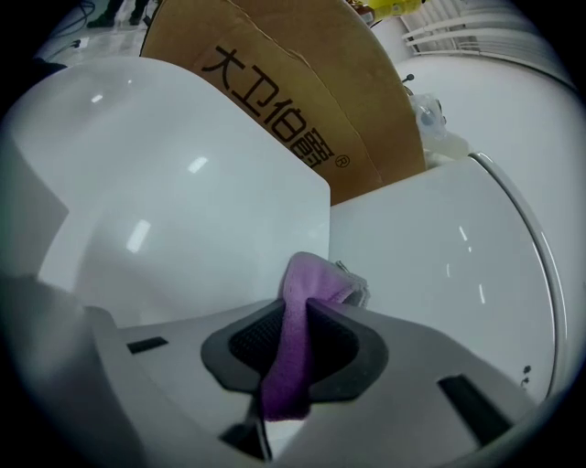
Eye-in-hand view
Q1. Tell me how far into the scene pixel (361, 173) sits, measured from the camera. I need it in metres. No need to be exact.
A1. Estimated at 0.31 m.

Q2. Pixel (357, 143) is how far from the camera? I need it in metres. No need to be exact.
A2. The camera is 0.25 m from pixel (357, 143).

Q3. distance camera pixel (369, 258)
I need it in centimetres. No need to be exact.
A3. Approximately 17 cm.

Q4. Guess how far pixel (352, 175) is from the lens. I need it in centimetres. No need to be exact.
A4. I'd say 32 cm.

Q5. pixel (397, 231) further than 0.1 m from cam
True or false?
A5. True.

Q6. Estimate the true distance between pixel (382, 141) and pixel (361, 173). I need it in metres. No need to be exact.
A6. Around 0.09 m, point to point.

